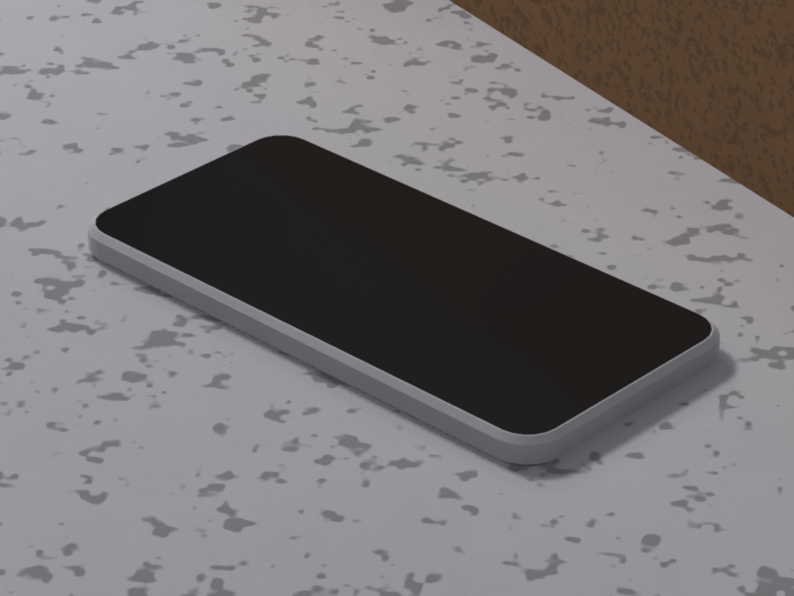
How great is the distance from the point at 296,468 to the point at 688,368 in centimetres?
9.6

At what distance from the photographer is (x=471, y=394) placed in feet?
2.37

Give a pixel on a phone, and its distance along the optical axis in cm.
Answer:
[407, 297], 75.9 cm

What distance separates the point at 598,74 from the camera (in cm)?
86.9

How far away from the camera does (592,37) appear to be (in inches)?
34.12

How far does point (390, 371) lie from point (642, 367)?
5.8 centimetres

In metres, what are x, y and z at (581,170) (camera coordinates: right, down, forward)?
(0.048, -0.033, 0.833)

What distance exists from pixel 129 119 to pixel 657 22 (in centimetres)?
14.3

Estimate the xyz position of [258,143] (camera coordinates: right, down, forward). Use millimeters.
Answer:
(-36, -40, 829)

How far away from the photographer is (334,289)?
30.03 inches

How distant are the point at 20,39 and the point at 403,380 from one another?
0.23m

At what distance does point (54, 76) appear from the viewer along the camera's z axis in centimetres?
88.1

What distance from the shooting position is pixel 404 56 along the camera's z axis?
2.928 feet

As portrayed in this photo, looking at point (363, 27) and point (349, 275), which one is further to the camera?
point (363, 27)

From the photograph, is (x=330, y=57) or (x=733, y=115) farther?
(x=330, y=57)

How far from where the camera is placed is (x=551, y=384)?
72.5cm

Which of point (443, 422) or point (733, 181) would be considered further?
point (733, 181)

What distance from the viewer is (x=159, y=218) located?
0.79 m
